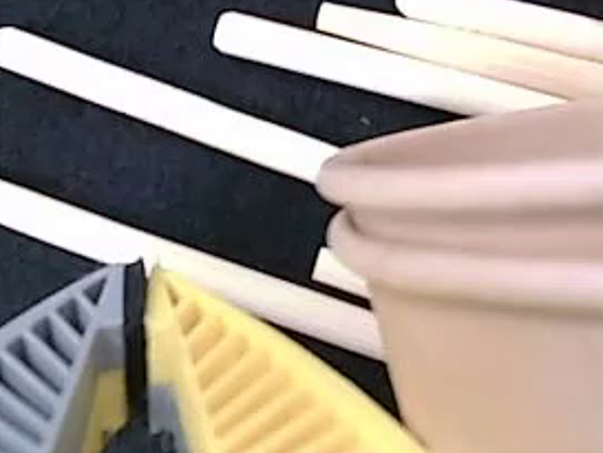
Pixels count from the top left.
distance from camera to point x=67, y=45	0.135 m
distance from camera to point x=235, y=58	0.136 m
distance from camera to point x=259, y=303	0.135 m
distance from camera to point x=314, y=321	0.135 m
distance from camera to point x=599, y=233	0.087 m
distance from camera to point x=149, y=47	0.136 m
